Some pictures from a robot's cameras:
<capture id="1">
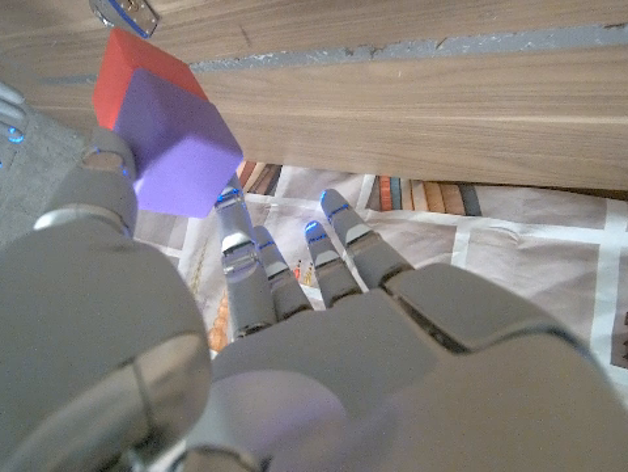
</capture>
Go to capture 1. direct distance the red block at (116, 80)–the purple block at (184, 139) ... 51 mm
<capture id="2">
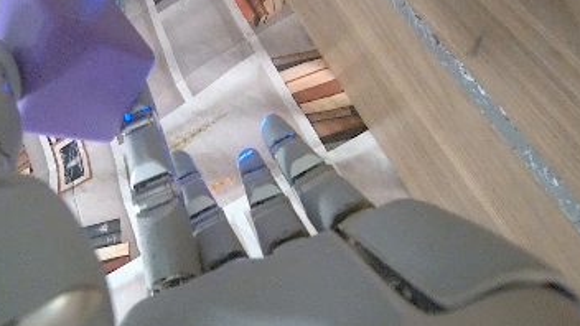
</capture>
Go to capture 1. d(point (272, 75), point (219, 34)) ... 71 mm
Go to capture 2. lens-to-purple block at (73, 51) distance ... 104 mm
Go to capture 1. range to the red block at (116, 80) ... 127 mm
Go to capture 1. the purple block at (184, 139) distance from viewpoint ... 111 mm
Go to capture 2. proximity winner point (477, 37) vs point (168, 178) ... point (168, 178)
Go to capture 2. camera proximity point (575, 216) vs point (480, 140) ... point (575, 216)
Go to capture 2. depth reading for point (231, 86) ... 632 mm
